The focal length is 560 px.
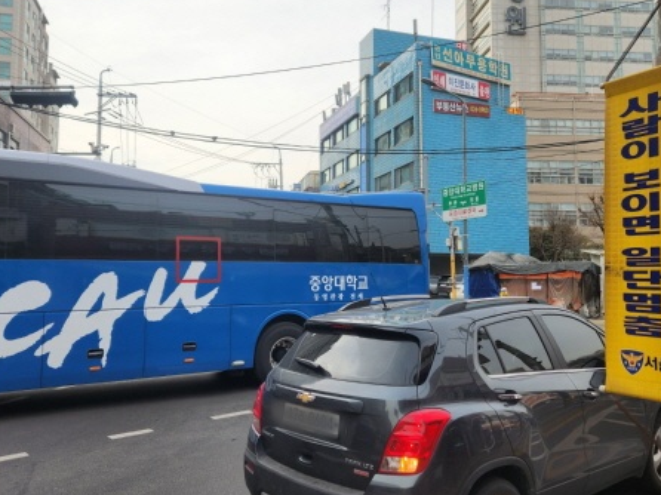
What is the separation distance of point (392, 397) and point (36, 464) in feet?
13.8

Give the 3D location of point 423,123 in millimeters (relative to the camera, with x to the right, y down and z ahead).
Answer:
(7175, -9580, 43355)

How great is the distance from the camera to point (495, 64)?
46.1 meters

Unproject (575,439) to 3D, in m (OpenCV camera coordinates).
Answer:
(1.62, 1.27, 3.71)

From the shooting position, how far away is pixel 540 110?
2603 inches

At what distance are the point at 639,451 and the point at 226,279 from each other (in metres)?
6.32

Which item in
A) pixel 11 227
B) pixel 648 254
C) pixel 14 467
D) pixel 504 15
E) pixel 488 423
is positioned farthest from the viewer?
pixel 504 15

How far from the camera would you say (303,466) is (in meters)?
3.36

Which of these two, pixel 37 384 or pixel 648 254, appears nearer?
pixel 648 254

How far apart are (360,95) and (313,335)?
174ft

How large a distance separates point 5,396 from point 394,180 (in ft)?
136

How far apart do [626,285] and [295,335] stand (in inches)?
295

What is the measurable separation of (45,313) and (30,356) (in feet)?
1.90

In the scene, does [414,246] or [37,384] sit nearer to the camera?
[37,384]

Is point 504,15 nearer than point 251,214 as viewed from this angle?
No

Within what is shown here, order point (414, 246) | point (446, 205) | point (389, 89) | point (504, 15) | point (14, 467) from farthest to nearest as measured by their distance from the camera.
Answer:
point (504, 15), point (389, 89), point (446, 205), point (414, 246), point (14, 467)

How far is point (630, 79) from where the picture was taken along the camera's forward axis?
269 cm

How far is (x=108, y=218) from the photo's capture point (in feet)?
26.5

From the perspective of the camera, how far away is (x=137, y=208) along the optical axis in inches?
327

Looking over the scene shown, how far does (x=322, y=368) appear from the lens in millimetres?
3630

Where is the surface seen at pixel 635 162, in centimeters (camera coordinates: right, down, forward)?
(149, -42, 273)

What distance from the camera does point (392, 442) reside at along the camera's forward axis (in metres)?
2.99

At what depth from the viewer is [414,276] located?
1107 cm
